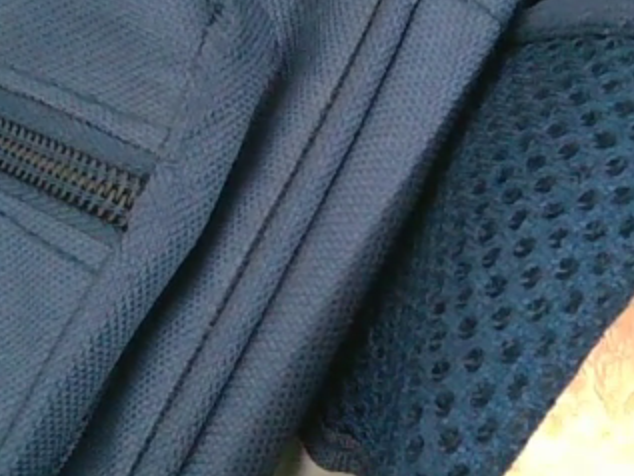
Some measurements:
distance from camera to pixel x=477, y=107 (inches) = 4
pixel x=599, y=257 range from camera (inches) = 3
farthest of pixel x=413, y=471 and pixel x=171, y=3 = pixel x=171, y=3
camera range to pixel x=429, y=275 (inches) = 3
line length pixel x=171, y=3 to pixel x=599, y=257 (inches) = 3
